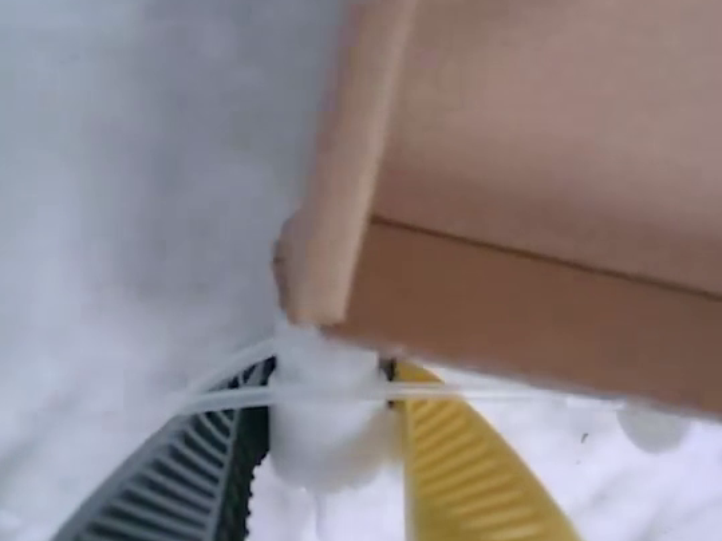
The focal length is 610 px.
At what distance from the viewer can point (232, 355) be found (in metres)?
0.12

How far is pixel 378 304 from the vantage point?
97mm

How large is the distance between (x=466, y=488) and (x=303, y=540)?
5.5cm

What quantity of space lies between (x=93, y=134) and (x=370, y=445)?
7.2cm

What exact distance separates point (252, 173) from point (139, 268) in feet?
0.09

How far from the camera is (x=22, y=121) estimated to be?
0.318ft

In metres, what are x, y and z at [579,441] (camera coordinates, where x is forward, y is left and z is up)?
(0.128, -0.045, -0.035)

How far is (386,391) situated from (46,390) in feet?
0.22

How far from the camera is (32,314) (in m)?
0.11

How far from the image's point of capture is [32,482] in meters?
0.12

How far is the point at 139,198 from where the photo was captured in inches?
4.11

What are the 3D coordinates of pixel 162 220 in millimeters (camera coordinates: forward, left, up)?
(106, 35, 9)

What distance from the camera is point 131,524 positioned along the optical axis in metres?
0.08

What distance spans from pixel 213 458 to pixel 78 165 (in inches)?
2.13

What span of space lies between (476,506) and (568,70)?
0.237 ft

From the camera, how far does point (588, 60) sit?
10.5 centimetres

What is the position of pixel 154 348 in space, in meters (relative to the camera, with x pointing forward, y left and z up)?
(0.114, 0.040, -0.015)

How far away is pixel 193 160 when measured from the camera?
0.10 meters
